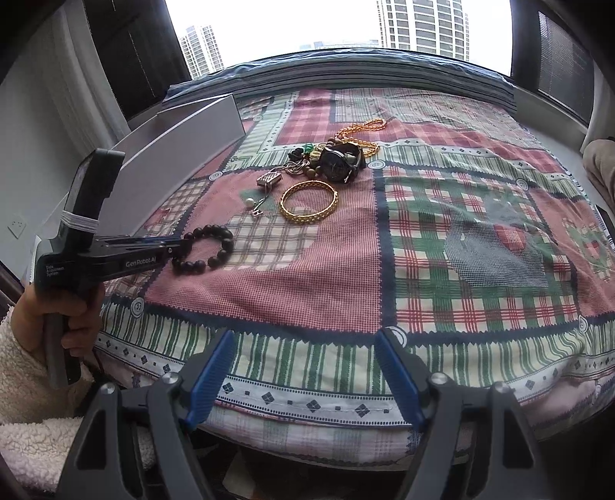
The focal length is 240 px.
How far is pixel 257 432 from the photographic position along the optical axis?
13.9 centimetres

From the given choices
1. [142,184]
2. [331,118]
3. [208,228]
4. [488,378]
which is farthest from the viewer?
[331,118]

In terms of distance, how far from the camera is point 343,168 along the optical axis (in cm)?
26.0

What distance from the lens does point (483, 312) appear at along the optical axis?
15.5 cm

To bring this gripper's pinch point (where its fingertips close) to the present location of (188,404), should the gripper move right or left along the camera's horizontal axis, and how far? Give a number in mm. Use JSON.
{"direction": "left", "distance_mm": 41}

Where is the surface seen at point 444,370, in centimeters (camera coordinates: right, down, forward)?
(10.1, 7.5, 13.6)

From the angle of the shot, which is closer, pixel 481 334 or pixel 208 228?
pixel 481 334

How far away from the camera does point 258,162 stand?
1.110 ft

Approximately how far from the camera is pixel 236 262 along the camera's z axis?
9.04 inches

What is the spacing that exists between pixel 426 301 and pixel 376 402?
9.0 centimetres

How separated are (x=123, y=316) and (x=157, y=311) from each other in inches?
2.21

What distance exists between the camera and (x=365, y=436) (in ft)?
0.41

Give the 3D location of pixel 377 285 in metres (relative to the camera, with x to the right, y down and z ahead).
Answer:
(0.061, 0.016, 0.189)

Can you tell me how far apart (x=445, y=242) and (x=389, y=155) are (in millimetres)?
163

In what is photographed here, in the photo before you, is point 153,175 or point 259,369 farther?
point 153,175

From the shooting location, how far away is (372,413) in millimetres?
130

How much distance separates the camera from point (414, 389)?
70 millimetres

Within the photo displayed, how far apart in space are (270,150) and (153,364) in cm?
34.8

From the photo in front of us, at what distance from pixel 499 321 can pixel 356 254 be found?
0.476 ft

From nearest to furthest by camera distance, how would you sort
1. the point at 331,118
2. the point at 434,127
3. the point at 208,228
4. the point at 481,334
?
the point at 481,334 < the point at 208,228 < the point at 434,127 < the point at 331,118

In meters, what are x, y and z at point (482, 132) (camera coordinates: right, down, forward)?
(0.367, -0.273, 0.322)

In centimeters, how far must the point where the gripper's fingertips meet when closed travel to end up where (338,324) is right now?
5.4

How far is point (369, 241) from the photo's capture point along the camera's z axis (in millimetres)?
215

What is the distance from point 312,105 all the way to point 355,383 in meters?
0.57

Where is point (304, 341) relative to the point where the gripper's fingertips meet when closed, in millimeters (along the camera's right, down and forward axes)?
(-1, 20, 42)

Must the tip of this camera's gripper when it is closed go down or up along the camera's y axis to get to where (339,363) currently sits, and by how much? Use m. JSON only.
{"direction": "down", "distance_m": 0.032}

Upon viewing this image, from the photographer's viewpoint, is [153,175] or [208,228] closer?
[208,228]
